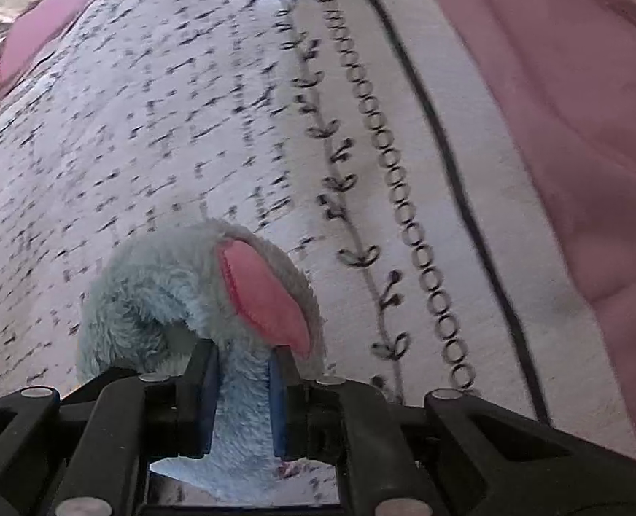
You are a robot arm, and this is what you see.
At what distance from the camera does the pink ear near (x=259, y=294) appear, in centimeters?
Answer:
About 15.0 cm.
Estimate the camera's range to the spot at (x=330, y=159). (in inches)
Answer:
About 11.1 in.
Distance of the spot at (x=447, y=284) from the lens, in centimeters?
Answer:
About 23.2 cm.
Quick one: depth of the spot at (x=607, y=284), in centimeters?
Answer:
About 18.1 cm.
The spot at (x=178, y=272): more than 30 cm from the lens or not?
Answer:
No.
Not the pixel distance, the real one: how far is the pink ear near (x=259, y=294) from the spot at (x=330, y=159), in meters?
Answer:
About 0.148 m.
